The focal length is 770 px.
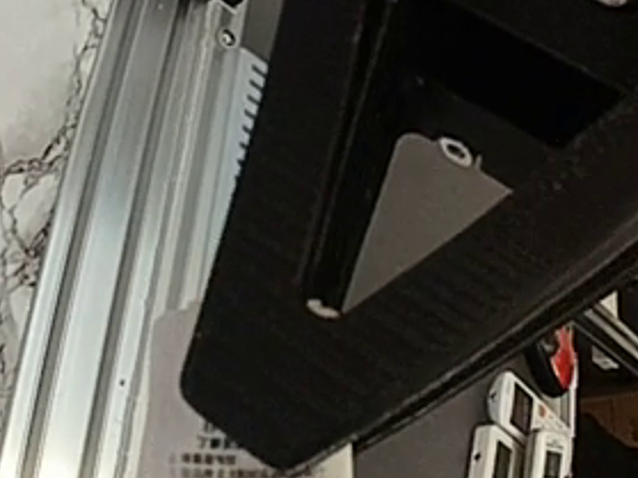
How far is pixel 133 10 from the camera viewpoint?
0.393 m

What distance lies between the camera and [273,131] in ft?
0.279

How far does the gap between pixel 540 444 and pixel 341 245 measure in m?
0.525

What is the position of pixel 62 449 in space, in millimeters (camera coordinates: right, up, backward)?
(-108, -90, -307)

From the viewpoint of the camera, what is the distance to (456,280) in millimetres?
77

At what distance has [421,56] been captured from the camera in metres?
0.109

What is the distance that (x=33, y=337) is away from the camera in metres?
0.308

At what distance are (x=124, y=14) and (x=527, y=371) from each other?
17.77 inches

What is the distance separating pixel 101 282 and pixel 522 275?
29.3cm

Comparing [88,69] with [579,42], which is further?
[88,69]

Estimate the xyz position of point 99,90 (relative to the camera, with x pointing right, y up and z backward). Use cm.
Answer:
(-10.7, 7.3, -36.5)

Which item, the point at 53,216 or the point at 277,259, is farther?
the point at 53,216

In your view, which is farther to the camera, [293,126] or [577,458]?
[577,458]

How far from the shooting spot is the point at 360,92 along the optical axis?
86mm

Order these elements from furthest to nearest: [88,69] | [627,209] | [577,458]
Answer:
[577,458] > [88,69] > [627,209]

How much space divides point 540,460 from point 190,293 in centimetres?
32.8

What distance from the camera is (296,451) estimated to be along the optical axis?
7.9 cm

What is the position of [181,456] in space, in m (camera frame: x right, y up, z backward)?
(-0.016, -0.025, -0.086)

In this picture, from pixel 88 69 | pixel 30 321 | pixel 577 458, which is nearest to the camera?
pixel 30 321

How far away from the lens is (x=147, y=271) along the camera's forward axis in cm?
36.4

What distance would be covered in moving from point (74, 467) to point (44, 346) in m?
0.054

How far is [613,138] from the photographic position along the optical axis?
73mm
